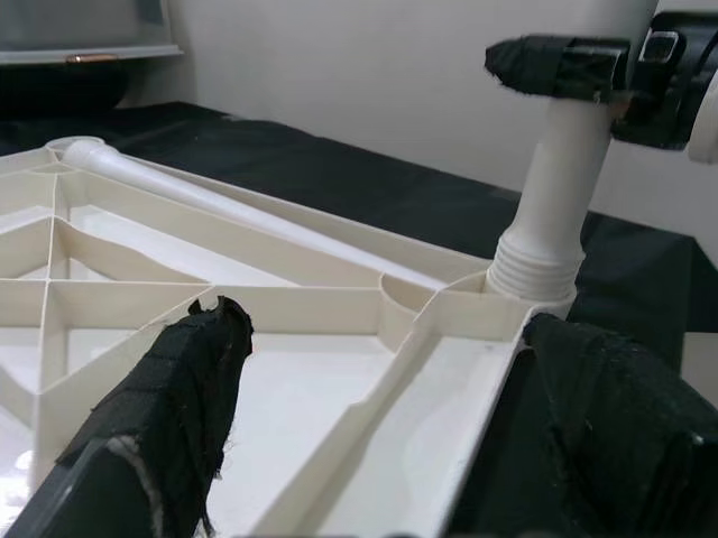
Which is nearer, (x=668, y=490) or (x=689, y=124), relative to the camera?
(x=668, y=490)

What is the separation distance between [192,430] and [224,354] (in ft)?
0.06

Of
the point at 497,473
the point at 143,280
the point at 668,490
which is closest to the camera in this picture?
the point at 668,490

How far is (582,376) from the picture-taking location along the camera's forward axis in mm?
81

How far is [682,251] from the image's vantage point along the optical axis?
1.565ft

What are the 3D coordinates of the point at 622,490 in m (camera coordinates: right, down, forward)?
(0.039, 0.033, 0.070)

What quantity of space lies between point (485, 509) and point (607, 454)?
0.15 m

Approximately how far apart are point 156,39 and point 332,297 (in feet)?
2.37

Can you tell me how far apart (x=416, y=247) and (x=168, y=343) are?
282mm

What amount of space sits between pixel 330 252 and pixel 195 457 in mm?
267

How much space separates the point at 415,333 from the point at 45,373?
0.628 ft

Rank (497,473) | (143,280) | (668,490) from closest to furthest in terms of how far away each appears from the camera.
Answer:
(668,490) → (497,473) → (143,280)

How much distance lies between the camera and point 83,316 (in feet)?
0.90

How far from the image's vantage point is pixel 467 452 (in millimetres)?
217

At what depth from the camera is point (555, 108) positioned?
0.872ft

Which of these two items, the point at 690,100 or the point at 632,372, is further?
the point at 690,100

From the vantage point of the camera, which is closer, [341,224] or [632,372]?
[632,372]

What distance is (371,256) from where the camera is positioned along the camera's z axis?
0.35 metres

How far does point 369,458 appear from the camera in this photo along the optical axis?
0.707 feet

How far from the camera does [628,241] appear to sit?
487 millimetres

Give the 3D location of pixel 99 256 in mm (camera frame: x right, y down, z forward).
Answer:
(-192, -12, 336)

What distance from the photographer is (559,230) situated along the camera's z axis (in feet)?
0.96

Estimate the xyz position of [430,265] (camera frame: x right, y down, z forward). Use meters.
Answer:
(0.051, -0.005, 0.348)
